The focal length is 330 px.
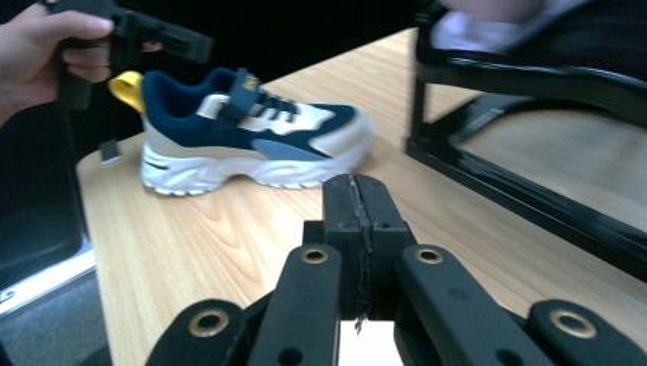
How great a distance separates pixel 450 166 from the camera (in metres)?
0.286

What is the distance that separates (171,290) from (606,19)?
0.336m

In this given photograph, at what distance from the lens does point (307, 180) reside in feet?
0.980

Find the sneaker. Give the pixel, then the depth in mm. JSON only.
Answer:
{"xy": [252, 141], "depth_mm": 281}

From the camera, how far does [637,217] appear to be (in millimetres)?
236

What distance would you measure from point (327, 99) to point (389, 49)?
0.602 ft

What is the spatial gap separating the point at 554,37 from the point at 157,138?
0.305 meters

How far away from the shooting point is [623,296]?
0.195 metres

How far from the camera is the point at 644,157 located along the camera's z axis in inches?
11.04

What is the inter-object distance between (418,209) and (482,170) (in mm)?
66

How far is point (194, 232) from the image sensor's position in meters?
0.278

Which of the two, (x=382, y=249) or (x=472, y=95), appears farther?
(x=472, y=95)

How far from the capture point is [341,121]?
297 millimetres

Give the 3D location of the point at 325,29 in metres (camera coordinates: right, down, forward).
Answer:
(0.012, -0.562, 1.217)

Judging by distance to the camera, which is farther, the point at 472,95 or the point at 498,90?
the point at 472,95

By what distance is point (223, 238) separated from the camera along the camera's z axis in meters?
0.269

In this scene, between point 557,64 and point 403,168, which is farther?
point 403,168

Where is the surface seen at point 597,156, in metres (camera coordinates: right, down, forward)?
(0.241, -0.023, 0.289)
